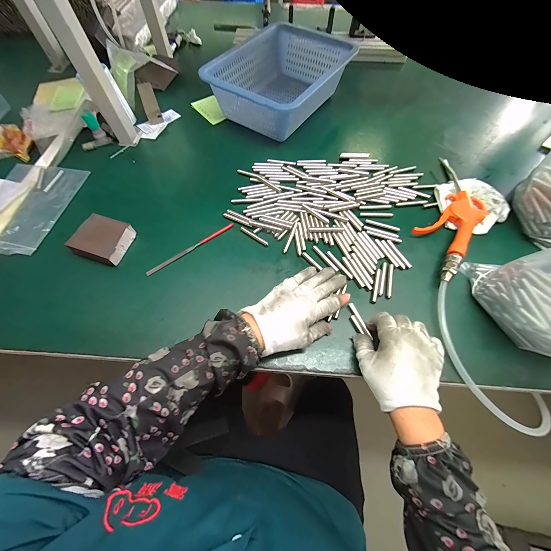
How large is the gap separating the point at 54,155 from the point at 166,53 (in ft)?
1.390

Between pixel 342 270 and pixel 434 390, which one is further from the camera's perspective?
pixel 342 270

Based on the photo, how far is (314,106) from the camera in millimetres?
566

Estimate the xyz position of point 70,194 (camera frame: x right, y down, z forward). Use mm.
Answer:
(-391, -154, 480)

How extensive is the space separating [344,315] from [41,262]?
491mm

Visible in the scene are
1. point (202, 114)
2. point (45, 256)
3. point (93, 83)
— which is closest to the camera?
point (45, 256)

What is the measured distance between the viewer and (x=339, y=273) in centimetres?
38.3

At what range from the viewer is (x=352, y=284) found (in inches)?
15.41

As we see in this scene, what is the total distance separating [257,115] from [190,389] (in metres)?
0.534

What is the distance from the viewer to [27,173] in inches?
19.76

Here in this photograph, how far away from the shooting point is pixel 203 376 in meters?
0.273

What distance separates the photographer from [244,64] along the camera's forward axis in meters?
0.583

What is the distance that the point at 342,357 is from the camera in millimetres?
337

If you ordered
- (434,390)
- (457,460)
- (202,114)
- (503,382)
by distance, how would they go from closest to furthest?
(457,460) → (434,390) → (503,382) → (202,114)

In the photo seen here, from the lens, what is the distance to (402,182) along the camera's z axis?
48.9 centimetres

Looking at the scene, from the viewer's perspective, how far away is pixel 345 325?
1.172 feet

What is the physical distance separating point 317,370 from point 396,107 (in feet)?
2.260

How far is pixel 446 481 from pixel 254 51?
0.826m

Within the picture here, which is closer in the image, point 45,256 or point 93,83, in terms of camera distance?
point 45,256

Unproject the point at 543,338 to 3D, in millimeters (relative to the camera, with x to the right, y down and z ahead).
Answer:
(320, 75, 300)

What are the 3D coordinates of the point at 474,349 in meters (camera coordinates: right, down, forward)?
(0.275, 0.102, 0.347)

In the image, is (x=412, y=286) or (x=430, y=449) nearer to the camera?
(x=430, y=449)

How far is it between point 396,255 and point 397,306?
86 millimetres
